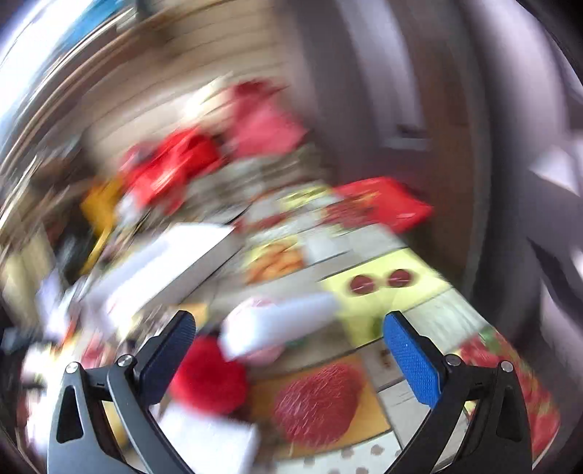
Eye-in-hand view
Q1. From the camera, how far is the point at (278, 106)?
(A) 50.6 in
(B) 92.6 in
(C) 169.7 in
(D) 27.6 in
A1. (D)

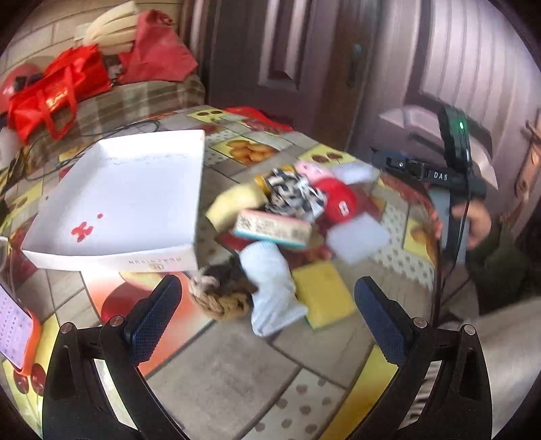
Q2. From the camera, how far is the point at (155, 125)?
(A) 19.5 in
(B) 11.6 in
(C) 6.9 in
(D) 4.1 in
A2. (A)

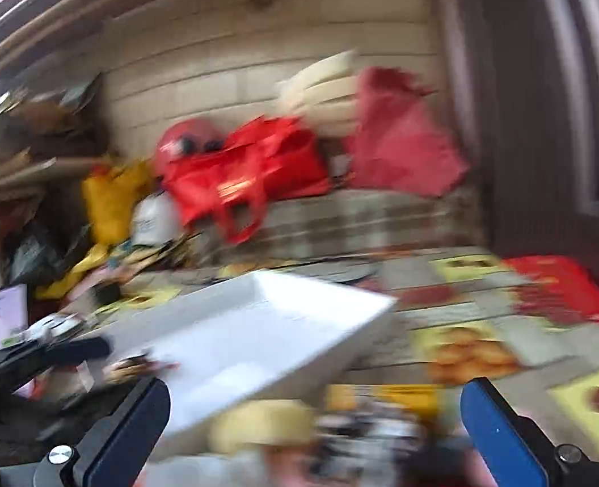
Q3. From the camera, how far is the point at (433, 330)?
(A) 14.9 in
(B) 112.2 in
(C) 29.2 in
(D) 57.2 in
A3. (A)

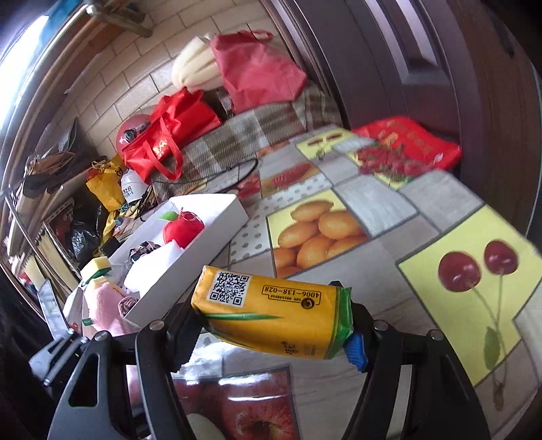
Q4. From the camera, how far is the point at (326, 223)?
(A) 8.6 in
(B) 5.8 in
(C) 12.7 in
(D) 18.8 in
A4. (A)

